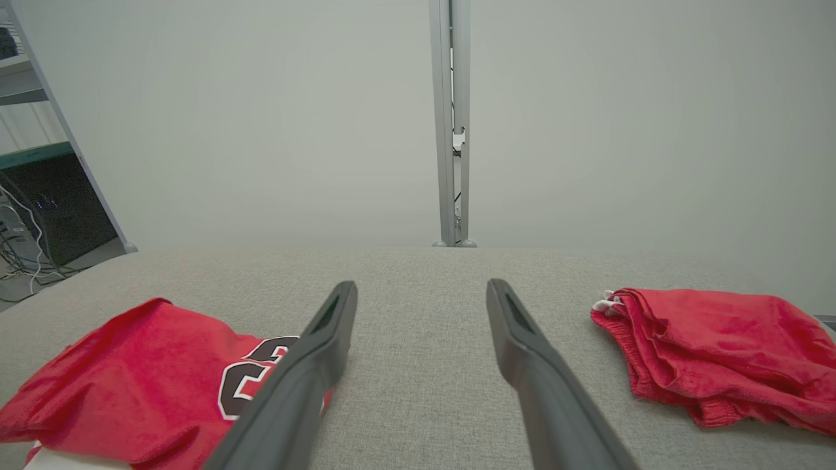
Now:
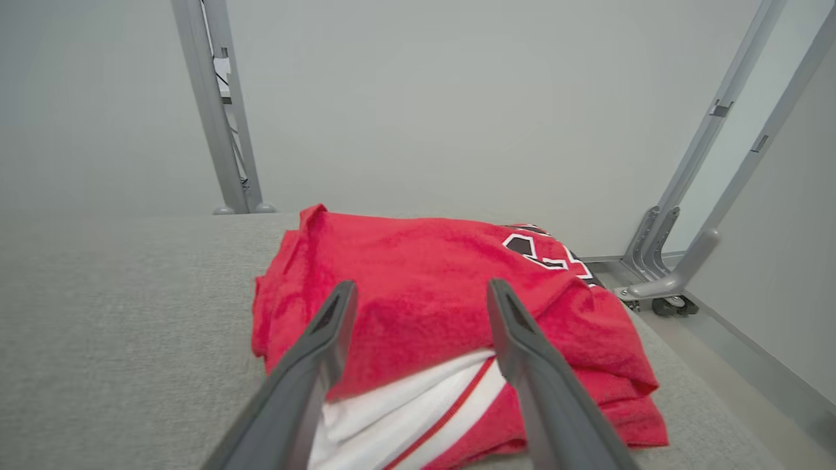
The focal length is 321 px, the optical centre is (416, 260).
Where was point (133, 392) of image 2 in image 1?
[464, 349]
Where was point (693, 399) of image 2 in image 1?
out of view
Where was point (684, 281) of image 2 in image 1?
out of view
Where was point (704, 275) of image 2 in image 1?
out of view
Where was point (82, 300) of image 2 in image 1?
[409, 295]
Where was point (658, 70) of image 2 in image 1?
out of view
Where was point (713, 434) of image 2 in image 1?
out of view
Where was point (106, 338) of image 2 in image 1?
[435, 318]
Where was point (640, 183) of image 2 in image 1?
out of view
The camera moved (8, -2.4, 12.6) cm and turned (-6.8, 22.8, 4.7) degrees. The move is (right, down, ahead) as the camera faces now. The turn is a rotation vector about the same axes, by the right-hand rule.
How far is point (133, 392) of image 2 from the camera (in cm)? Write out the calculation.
Same point in image 1: (464, 349)
Lens distortion: small
Without the rotation = (464, 349) rotated by (6.8, -22.8, -4.7) degrees = (340, 311)
Parallax in x = 340 - 133 = 207 px
Pixels from centre = 340 - 416 = -76 px
Depth = (focal length * move right - pixels from centre * move ahead) / parallax = (321 * 8 - (-76) * 12.6) / 207 = (2568 - (-957.6)) / 207 = 3525.6 / 207 = 17.0 cm
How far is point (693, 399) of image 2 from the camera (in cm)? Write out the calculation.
Same point in image 1: out of view, so can't triangulate
Depth by eye ~ 19.0 cm
